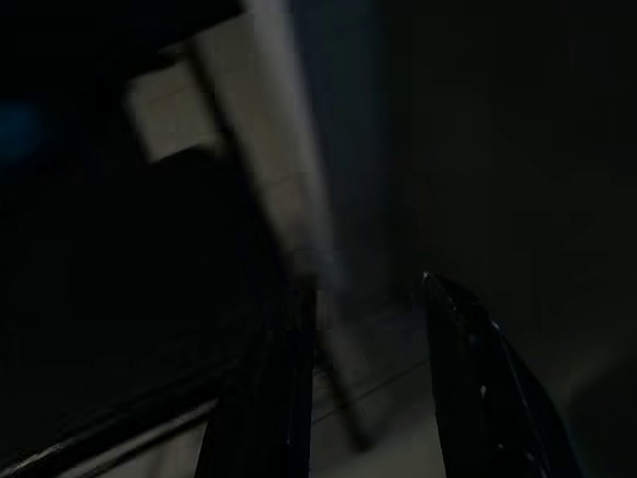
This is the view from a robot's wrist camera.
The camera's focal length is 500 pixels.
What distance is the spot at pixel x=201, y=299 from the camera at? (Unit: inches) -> 20.2 in
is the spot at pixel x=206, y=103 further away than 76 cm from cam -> Nope
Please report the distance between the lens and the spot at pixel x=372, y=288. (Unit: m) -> 0.860 m
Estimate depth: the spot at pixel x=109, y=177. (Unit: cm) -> 69.7 cm
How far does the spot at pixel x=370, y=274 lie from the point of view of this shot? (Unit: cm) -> 83.2 cm
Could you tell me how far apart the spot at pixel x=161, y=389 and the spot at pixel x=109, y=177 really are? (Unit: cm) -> 34.7 cm
